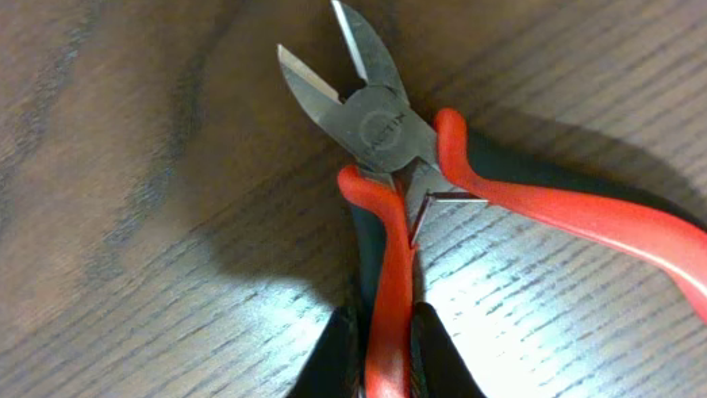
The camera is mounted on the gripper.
**How far does the camera sit from the wooden table located at (85, 141), in centimetres? Just the number.**
8.7

**Please tell me the depth of the spot at pixel (337, 237) as seen from the camera. Measure in centimetres. Just the number.**
9.3

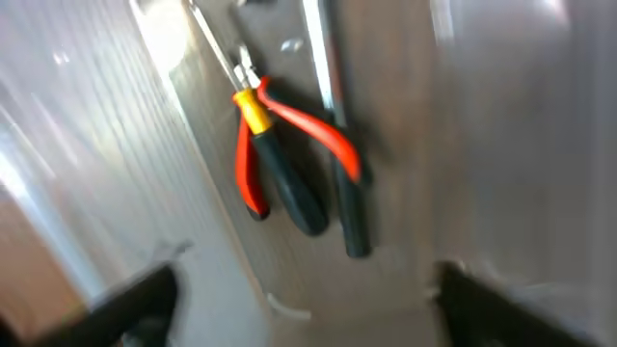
**How far does the camera sit from the screwdriver located at (284, 183), in centimetres? Just the number.**
18.6

**Please tell me the depth of the dark rod located at (345, 198) as seen from the camera. Measure in centimetres. Just the number.**
19.8

